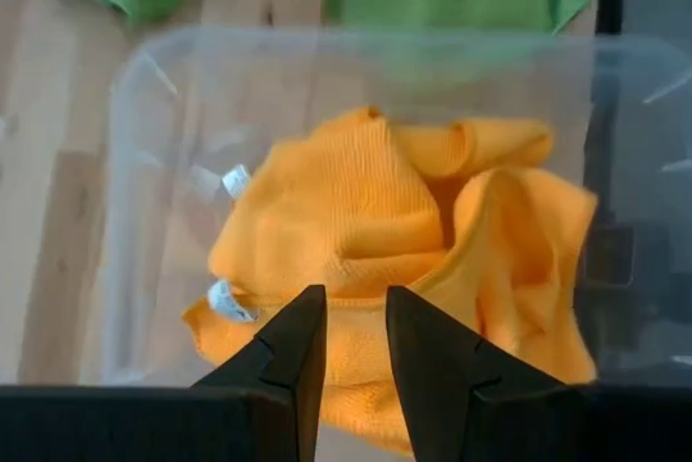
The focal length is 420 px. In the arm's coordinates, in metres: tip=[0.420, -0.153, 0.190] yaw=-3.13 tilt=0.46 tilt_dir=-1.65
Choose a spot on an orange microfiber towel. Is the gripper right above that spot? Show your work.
Orange microfiber towel: at (381, 204)
Where the gripper would land: (343, 298)
Gap right in the picture ≈ 0.016 m
Gap up in the picture ≈ 0.040 m
Picture right, in the arm's axes = (cos(yaw), sin(yaw)) = (cos(-3.13), sin(-3.13)) = (-1.000, -0.012)
Picture up, in the arm's axes = (-sin(yaw), cos(yaw)) = (0.012, -1.000)
Move = gap right × picture right + gap up × picture up = 0.016 × (-1.000, -0.012) + 0.040 × (0.012, -1.000) = (-0.016, -0.040) m
New position = tip + move = (0.420, -0.153) + (-0.016, -0.040) = (0.404, -0.193) m
Distance to move = √((-0.016)² + (-0.040)²) = 0.043 m
Lined up (within 0.02 m)? 0.043 ≥ 0.02, so no
